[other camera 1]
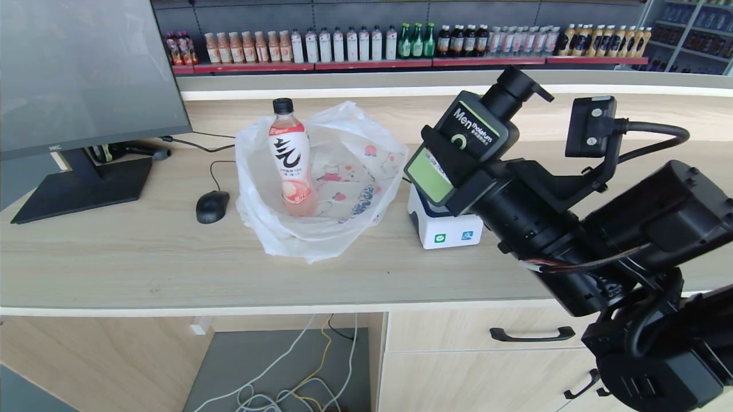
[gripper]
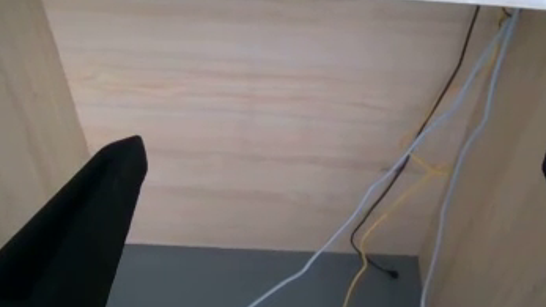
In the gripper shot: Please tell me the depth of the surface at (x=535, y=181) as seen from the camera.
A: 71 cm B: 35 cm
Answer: A: 71 cm
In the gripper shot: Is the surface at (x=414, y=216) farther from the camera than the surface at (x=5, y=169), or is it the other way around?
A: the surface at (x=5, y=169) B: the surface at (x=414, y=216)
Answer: B: the surface at (x=414, y=216)
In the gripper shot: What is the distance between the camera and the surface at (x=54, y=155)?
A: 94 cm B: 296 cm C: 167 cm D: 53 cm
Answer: A: 94 cm
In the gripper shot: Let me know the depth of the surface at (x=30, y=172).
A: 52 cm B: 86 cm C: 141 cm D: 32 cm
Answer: B: 86 cm
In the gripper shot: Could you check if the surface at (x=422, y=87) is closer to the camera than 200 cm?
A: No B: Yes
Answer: B: Yes
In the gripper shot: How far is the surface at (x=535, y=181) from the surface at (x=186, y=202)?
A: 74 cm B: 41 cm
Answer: A: 74 cm
